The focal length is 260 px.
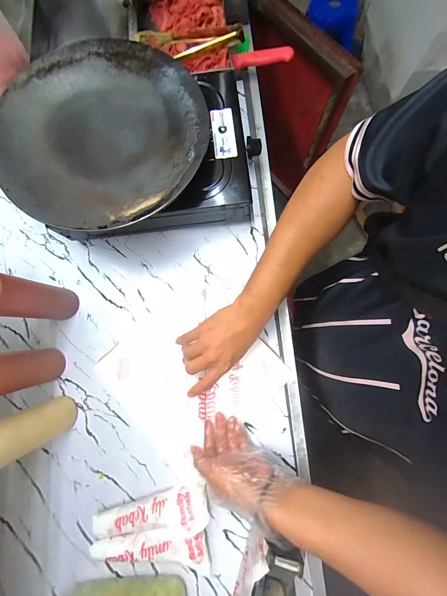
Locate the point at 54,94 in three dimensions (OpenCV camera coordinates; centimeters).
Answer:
(-27.6, -33.6, 40.8)

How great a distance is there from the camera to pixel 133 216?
1.234 ft

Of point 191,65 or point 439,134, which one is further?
point 191,65

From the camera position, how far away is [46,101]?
15.95 inches

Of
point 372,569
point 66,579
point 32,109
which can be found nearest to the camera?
point 372,569

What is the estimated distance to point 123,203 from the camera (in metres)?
0.379

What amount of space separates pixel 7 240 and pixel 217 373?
19.80 inches

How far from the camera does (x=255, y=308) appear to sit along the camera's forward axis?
0.384 meters

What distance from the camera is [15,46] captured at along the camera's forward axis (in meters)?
0.509

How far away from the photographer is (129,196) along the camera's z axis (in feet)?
1.247

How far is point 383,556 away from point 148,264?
0.513m

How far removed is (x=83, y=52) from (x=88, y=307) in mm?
437

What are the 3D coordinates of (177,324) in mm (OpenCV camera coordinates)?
(-85, 46, 486)

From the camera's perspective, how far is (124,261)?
0.509m

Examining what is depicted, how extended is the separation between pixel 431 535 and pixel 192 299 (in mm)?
428

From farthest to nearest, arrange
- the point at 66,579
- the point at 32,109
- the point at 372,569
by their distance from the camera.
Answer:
the point at 66,579 → the point at 32,109 → the point at 372,569

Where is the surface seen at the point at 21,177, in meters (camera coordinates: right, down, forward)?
(-0.297, -0.181, 0.379)

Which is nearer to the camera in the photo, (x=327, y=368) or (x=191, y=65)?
(x=327, y=368)

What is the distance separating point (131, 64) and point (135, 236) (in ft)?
0.935

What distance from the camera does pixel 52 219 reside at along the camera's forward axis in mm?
373

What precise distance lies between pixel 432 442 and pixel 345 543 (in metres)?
0.195

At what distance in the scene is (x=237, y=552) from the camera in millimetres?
442

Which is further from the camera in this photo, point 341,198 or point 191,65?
point 191,65
